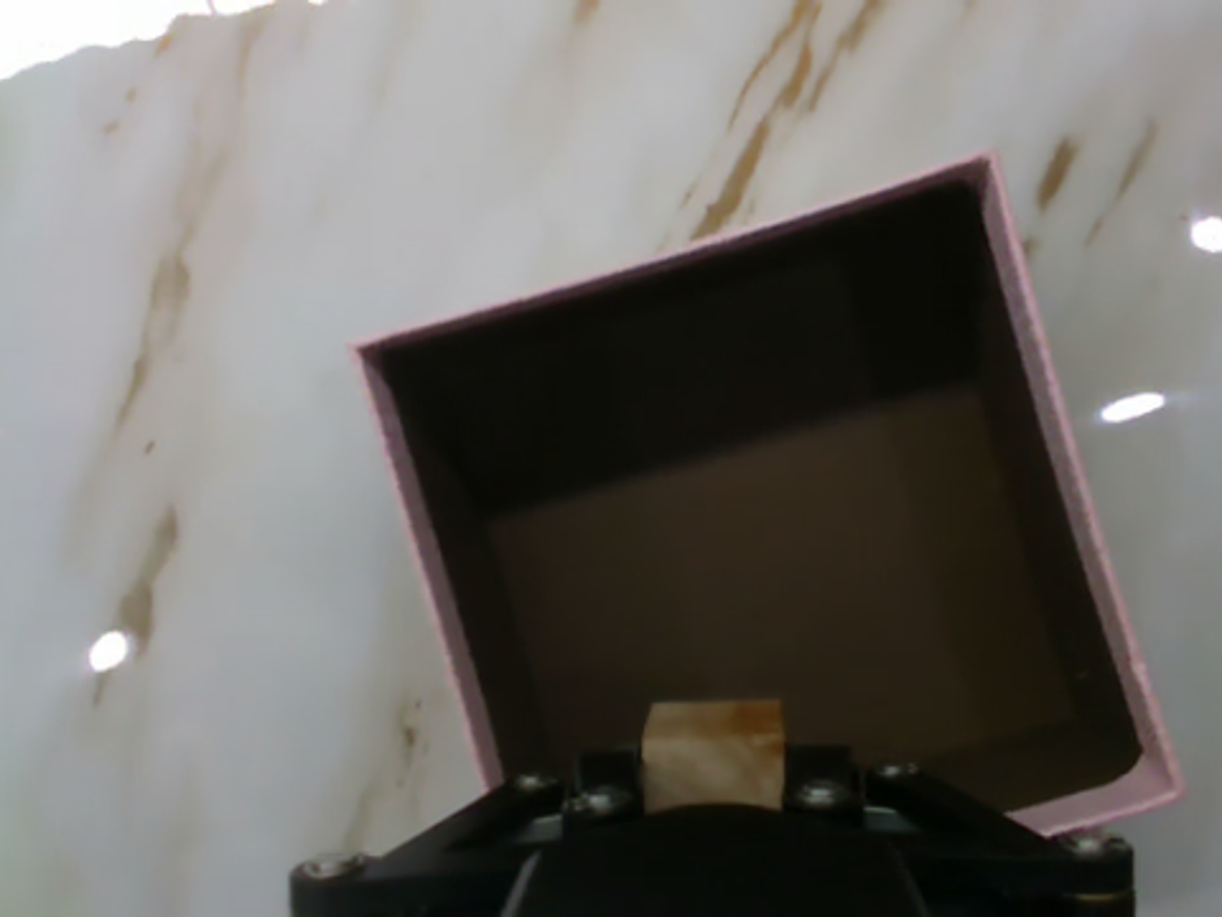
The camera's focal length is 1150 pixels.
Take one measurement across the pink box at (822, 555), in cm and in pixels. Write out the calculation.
Physical size ~ 14.3 cm
Edges: (452, 667), (1081, 477)
Apparent size = sqrt((1081 - 452)**2 + (667 - 477)**2) = 657 px
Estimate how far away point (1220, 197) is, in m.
0.32
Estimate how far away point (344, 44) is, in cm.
31.7
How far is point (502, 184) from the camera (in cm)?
31.7
